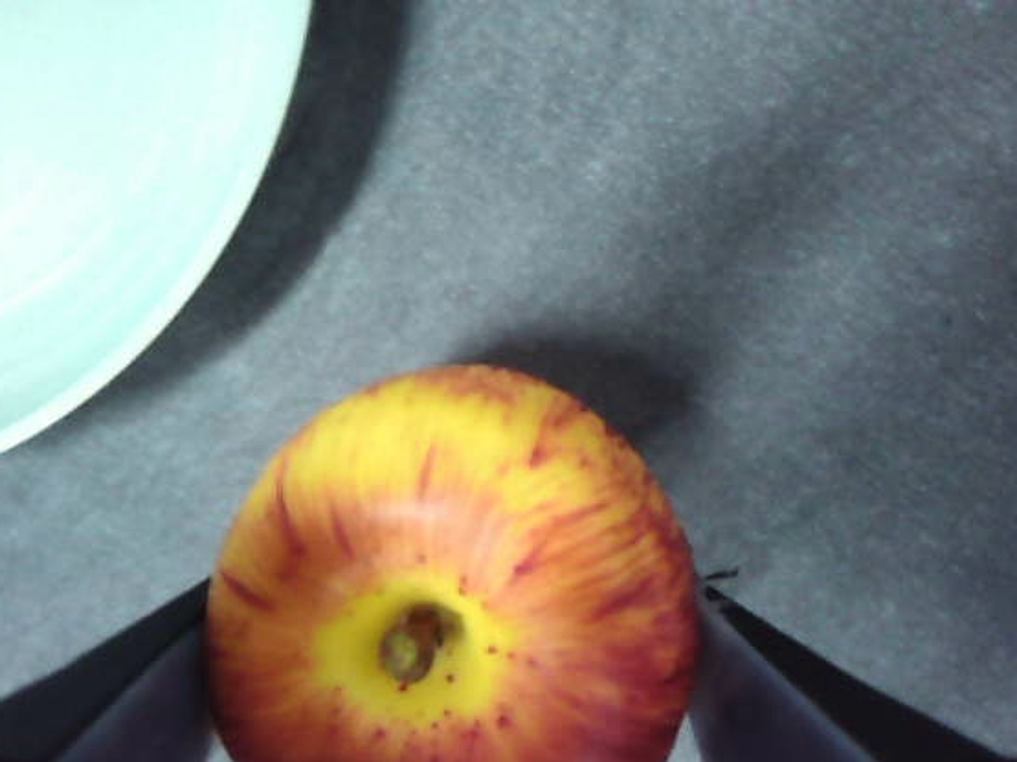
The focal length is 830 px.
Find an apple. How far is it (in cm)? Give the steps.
Location: (454, 610)
Edges: (205, 634), (695, 605)
Size in the image = √((695 − 205)² + (634 − 605)²) = 491 px
Physical size ≈ 6.3 cm
Depth = focal length × physical size ÷ size in the image = 830 × 6.3 ÷ 491 = 10.6 cm
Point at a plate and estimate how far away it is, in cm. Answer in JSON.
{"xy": [67, 151], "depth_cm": 16.0}
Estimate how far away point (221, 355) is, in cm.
16.5
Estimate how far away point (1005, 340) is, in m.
0.153
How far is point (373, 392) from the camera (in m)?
0.110
